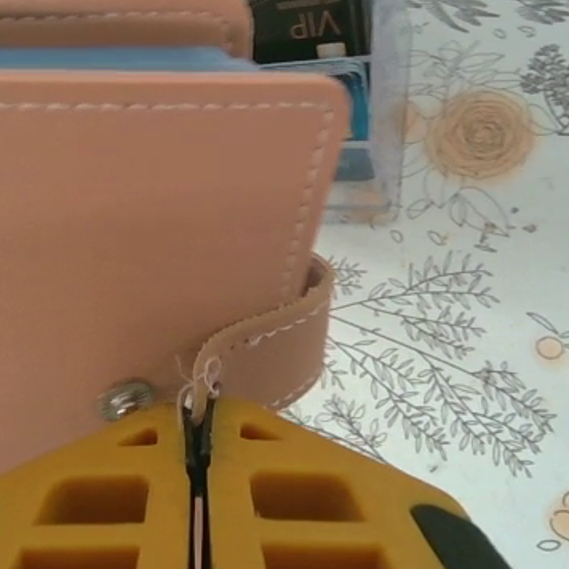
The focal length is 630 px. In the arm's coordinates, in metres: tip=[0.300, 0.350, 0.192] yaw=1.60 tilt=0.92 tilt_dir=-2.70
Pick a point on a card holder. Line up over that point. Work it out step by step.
Card holder: pixel (34, 256)
Where the gripper would land: (411, 438)
Offset right in the picture ≈ -0.006 m
Offset up in the picture ≈ 0.021 m
Picture right, in the arm's axes = (cos(yaw), sin(yaw)) = (cos(1.60), sin(1.60)) = (-0.029, 1.000)
Picture up, in the arm's axes = (-sin(yaw), cos(yaw)) = (-1.000, -0.029)
Move = offset right × picture right + offset up × picture up = -0.006 × (-0.029, 1.000) + 0.021 × (-1.000, -0.029) = (-0.021, -0.007) m
Target = tip + move = (0.300, 0.350) + (-0.021, -0.007) = (0.279, 0.343) m
Distance to move = √((-0.021)² + (-0.007)²) = 0.022 m
Lined up to begin with (within 0.02 m)? 0.022 ≥ 0.02, so no
